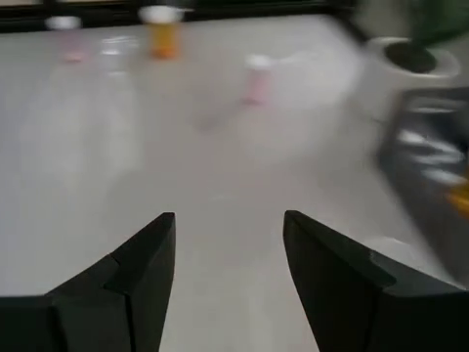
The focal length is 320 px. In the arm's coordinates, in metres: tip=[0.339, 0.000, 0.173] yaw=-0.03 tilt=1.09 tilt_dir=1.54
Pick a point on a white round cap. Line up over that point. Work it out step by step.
White round cap: pixel (159, 15)
Where the gripper would land: below the image
Offset right in the image ≈ -0.081 m
Offset up in the image ≈ 0.431 m
Image right, in the arm's axes = (cos(yaw), sin(yaw)) = (cos(-0.03), sin(-0.03)) = (1.000, -0.030)
Image up, in the arm's axes = (-sin(yaw), cos(yaw)) = (0.030, 1.000)
Move = offset right * image right + offset up * image up = -0.081 * (1.000, -0.030) + 0.431 * (0.030, 1.000) = (-0.068, 0.433) m
Goal = tip + move = (0.339, 0.000) + (-0.068, 0.433) = (0.271, 0.433) m
Length of the move = sqrt((-0.068)^2 + 0.433^2) = 0.438 m
Lined up already (within 0.02 m)? 0.438 >= 0.02, so no
